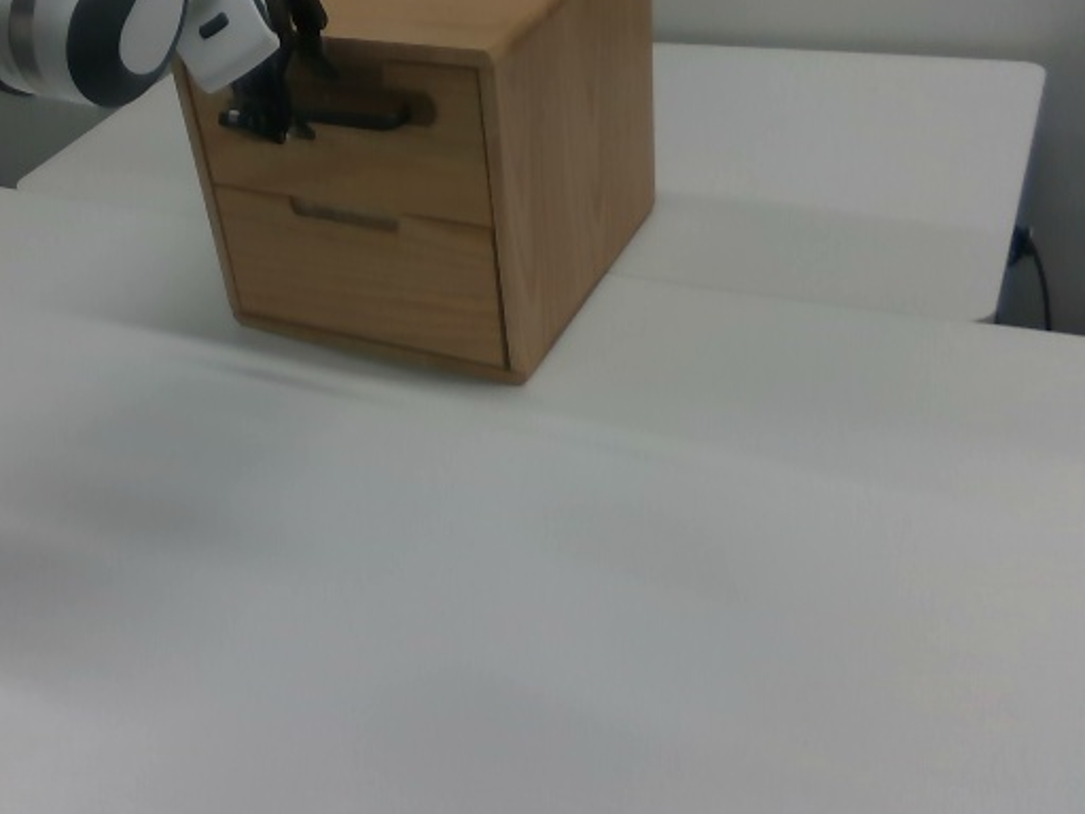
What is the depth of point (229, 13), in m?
0.882
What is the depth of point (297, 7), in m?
1.043
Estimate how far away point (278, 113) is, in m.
1.044
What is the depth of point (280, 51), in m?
1.016
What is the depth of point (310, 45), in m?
1.050
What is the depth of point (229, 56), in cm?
88.0
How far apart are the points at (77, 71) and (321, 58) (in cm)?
31.3
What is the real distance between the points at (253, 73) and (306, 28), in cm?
9.2
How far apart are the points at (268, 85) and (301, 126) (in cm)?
6.4
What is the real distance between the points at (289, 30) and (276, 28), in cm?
4.8
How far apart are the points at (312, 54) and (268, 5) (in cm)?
12.3
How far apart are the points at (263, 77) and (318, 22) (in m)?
0.085
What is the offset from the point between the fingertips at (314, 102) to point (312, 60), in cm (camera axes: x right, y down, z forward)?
0.0, -3.2, -1.9
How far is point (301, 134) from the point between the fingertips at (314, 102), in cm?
3.8
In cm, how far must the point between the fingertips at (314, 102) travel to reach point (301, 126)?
4.0
